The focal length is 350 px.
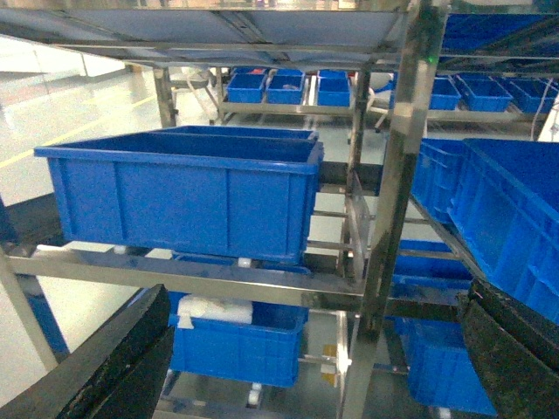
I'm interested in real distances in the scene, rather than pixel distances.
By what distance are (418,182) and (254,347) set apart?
63.0 cm

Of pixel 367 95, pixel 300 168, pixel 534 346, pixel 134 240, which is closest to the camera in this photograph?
pixel 534 346

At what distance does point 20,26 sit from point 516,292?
835 mm

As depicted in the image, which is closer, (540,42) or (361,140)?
(540,42)

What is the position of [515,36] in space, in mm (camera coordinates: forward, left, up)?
(525, -343, 274)

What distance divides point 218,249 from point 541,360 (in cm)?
55.3

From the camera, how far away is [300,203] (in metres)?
0.552

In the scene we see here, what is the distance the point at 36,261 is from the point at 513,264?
749 millimetres

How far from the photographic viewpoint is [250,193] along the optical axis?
0.555 metres

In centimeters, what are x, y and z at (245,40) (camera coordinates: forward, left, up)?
(59.4, 7.0, 30.1)

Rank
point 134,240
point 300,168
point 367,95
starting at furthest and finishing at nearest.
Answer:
point 367,95 > point 134,240 > point 300,168

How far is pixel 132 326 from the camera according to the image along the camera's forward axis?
0.079 m

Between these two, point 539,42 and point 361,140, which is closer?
point 539,42

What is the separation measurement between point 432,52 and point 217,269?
0.429 meters

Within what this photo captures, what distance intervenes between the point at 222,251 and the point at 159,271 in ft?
0.347

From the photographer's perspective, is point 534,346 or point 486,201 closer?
point 534,346

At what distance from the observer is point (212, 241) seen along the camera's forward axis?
0.596 metres

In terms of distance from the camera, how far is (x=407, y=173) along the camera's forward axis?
1.382 feet

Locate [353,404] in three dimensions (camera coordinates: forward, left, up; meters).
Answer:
(0.664, -0.125, -0.356)

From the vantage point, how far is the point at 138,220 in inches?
23.86

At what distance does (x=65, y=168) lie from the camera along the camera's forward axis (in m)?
0.589

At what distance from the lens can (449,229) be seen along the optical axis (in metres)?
0.810

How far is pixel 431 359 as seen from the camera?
2.518ft
